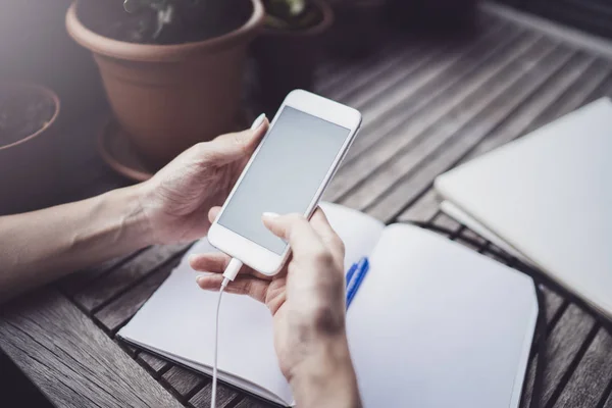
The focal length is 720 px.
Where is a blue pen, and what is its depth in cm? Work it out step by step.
Position in the image: (356, 278)
Edge pixels: (347, 308), (364, 257)
Span in the image = √((364 - 347)² + (308 - 257)²) = 54 px
Real span ≈ 4.1 cm
Depth = focal length · real span / span in the image = 720 · 4.1 / 54 = 54.7 cm
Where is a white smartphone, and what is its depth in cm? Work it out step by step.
Position in the image: (284, 177)
Edge pixels: (235, 257), (333, 102)
Span in the image = √((333 - 235)² + (257 - 102)²) = 183 px
Real span ≈ 13.8 cm
Depth = focal length · real span / span in the image = 720 · 13.8 / 183 = 54.3 cm
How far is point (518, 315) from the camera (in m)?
0.54
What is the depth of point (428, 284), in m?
0.55
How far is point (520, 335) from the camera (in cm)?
52.6
